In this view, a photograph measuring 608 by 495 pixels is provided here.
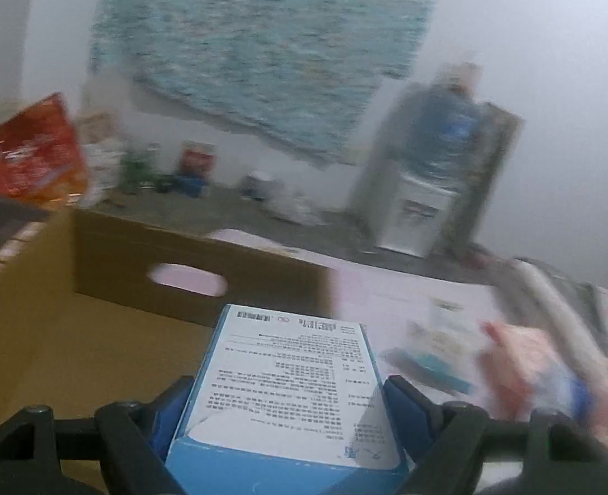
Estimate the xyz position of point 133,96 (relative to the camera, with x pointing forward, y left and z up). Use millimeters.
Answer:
(1673, 746, 682)

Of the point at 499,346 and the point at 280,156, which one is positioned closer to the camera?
the point at 499,346

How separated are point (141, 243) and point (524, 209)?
213.9cm

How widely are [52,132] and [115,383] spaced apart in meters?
1.230

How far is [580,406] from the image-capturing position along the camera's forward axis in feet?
1.364

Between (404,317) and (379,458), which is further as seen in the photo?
(404,317)

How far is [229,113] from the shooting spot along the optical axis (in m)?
1.751

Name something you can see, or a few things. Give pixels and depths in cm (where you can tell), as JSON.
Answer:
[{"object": "red snack bag", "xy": [24, 157], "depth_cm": 118.4}, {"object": "open cardboard box", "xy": [24, 329], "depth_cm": 32.4}, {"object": "water dispenser", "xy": [437, 179]}]

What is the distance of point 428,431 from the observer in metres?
0.100

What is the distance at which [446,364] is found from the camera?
49.6cm

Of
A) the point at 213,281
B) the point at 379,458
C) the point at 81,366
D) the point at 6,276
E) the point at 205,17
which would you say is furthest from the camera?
the point at 205,17

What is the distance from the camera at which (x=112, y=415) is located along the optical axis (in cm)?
8.9

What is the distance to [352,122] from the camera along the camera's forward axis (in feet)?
5.983

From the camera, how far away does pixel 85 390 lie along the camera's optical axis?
34.4 cm

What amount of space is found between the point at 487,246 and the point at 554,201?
0.482m

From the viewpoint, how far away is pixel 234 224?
167.7 cm

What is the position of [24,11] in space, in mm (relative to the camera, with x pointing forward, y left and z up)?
(959, 867, 781)

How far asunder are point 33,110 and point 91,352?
3.848 feet
